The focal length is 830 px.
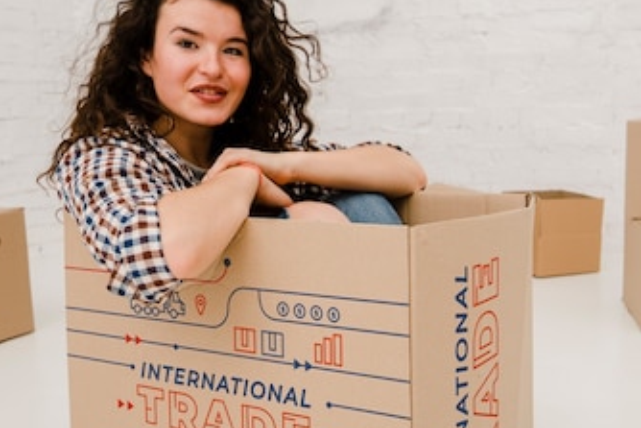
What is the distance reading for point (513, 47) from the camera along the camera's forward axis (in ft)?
10.8

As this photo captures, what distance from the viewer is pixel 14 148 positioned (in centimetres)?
372

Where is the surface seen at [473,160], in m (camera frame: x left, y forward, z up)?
(-0.64, 3.41, 0.22)

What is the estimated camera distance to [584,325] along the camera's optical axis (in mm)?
2124

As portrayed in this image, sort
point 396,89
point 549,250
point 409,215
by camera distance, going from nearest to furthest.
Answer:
1. point 409,215
2. point 549,250
3. point 396,89

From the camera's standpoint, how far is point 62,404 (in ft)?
5.49

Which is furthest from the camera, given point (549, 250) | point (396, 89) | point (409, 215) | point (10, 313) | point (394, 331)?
point (396, 89)

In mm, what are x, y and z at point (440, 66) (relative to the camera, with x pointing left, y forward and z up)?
(-501, 3442, 614)

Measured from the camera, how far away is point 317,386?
88 centimetres

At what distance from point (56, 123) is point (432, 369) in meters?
3.38

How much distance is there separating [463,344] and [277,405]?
215mm

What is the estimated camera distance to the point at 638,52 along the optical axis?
3097 millimetres

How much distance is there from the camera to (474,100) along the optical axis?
133 inches

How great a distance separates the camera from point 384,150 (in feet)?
3.99

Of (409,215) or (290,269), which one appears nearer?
(290,269)

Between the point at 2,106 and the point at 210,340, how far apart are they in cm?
301

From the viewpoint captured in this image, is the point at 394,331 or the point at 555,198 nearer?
the point at 394,331

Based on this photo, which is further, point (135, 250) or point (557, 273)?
point (557, 273)

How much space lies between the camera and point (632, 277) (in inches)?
86.0

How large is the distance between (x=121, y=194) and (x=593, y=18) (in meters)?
2.62

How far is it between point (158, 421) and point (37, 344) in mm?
1214

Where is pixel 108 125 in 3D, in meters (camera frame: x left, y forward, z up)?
(0.29, 1.19, 0.12)

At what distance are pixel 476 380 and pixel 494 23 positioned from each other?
264 centimetres
